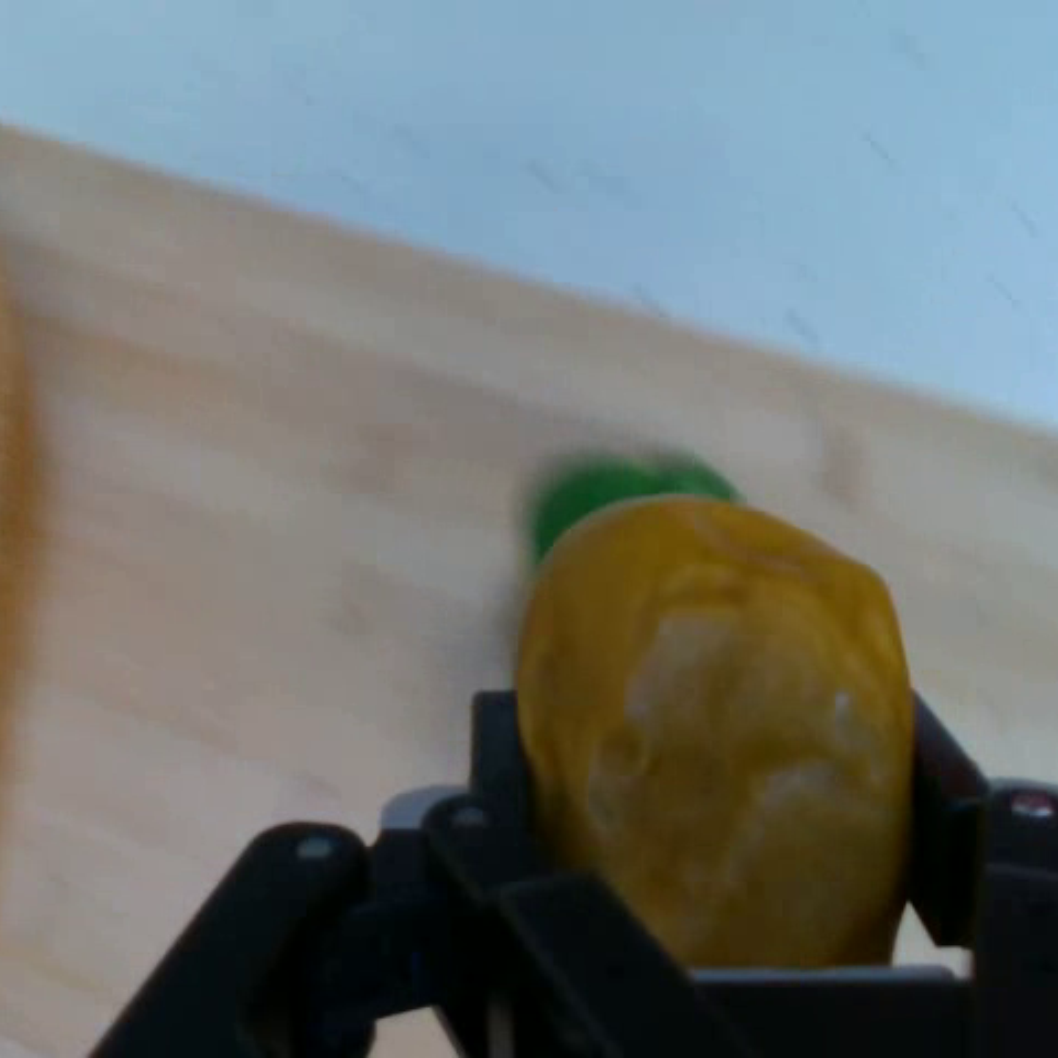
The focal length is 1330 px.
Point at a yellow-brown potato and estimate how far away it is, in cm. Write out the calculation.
Pixel: (715, 695)
Edge pixels: (522, 726), (912, 736)
Size in pixels = √((912 − 522)² + (736 − 726)²) = 390 px
Actual size ≈ 4.5 cm
Distance from the camera = focal length × actual size / size in pixels = 1330 × 4.5 / 390 = 15.3 cm
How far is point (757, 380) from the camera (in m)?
0.411
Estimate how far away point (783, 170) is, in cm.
44.8
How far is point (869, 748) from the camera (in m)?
0.149
